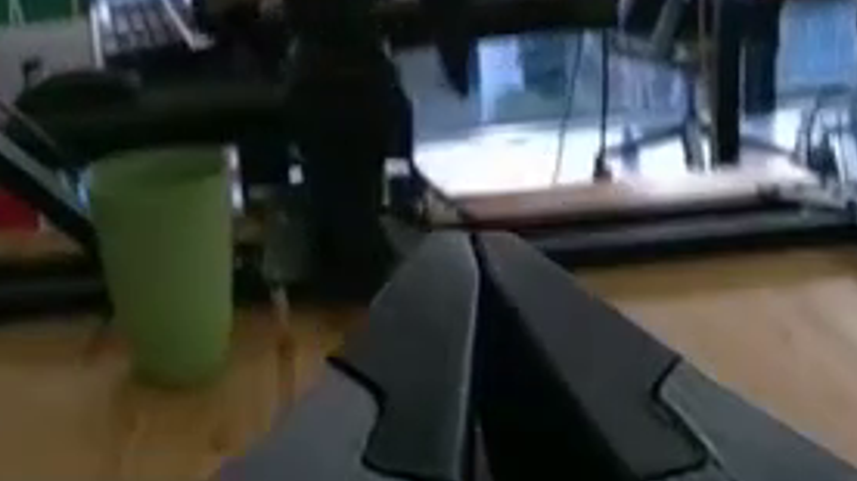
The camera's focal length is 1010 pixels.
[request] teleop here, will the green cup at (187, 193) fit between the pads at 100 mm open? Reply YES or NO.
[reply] YES
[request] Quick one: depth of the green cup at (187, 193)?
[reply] 56.0 cm
